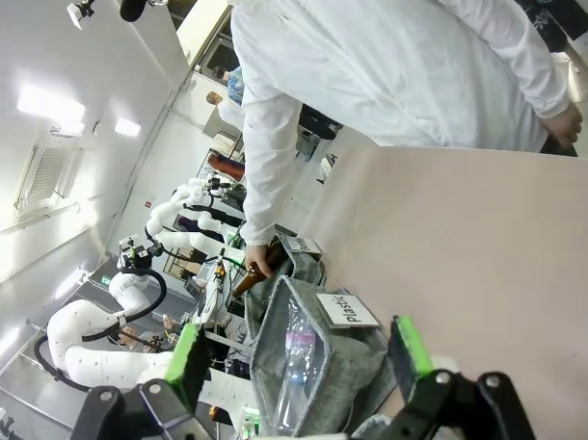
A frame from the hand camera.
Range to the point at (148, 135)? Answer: 5.08 meters.
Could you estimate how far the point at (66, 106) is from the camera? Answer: 2.39 meters.
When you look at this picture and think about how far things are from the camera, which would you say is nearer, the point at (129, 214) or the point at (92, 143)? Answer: The point at (92, 143).
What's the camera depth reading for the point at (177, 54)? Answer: 4.50 meters.
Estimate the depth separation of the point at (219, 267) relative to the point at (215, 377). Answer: 1.61 meters.
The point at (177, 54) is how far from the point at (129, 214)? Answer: 2.60 meters.
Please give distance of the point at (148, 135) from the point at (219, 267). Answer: 3.52 meters.
